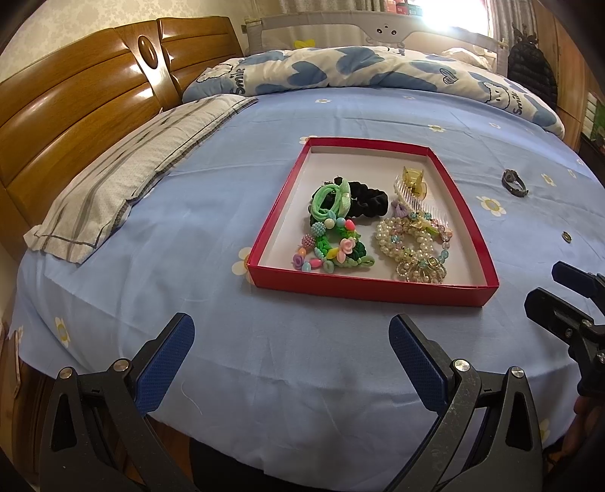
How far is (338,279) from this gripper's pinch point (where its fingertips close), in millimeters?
48

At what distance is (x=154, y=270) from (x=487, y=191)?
0.469 m

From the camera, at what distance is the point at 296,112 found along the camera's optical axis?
1.781 ft

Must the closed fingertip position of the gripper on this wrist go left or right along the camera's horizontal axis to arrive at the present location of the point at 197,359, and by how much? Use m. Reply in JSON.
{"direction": "left", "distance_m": 0.073}

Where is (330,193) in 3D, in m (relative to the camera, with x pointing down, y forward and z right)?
(-0.060, 0.243, 0.041)

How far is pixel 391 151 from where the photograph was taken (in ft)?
1.113

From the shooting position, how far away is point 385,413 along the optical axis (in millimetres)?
114

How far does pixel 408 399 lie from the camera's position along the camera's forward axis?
0.116 m

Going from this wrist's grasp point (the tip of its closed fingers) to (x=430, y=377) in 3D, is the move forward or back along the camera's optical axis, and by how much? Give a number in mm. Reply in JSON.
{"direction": "back", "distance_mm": 65}

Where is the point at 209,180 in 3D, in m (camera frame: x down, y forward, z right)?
(-0.112, 0.356, -0.136)

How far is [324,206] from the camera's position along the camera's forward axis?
24.1 centimetres

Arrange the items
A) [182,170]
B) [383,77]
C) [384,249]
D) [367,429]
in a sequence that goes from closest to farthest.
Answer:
[367,429], [384,249], [182,170], [383,77]

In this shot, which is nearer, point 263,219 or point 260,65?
point 263,219

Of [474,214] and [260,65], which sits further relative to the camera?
[260,65]

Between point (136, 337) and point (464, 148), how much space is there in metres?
0.610

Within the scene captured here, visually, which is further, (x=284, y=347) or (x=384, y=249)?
(x=384, y=249)

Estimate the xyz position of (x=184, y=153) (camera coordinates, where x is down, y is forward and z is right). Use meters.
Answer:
(-0.214, 0.454, -0.241)

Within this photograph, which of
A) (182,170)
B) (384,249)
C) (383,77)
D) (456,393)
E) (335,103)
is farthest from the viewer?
(383,77)

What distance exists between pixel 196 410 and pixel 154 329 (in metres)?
0.085

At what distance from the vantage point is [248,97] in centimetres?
68.3

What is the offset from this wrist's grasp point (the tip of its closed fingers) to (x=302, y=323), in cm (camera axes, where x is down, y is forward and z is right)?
(2.1, 3.9, 0.8)

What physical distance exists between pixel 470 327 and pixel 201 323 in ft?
0.731

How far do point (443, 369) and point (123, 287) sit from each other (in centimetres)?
28.8

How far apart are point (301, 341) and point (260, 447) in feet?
0.278

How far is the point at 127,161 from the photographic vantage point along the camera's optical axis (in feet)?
1.178

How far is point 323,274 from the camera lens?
163 millimetres

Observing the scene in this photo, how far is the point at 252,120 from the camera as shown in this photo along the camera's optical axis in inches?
21.82
